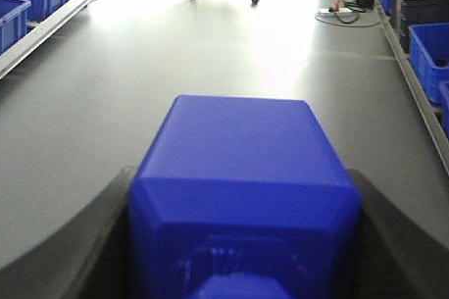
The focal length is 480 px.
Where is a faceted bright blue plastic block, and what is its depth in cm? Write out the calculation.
Pixel: (245, 199)
Opposite edges: (130, 215), (358, 215)
Size in pixels = 358 - 130 = 228 px
Physical size: about 4.4 cm
Depth = focal length * physical size / size in pixels = 480 * 4.4 / 228 = 9.3 cm
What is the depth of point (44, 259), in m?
0.078
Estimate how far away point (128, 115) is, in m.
2.009
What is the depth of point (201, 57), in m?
2.541
